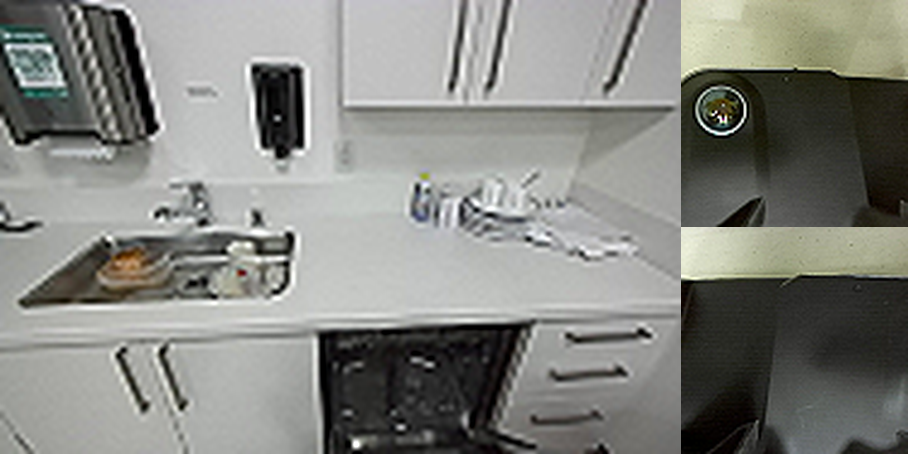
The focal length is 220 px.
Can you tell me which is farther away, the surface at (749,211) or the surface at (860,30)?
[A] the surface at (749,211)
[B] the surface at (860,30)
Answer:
[B] the surface at (860,30)
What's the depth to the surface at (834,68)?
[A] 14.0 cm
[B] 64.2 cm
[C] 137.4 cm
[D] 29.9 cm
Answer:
[B] 64.2 cm
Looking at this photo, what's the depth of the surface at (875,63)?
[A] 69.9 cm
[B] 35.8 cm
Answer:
[A] 69.9 cm
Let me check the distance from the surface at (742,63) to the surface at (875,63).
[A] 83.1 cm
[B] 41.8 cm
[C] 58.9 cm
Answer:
[B] 41.8 cm
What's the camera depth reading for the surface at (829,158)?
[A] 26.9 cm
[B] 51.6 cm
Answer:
[A] 26.9 cm
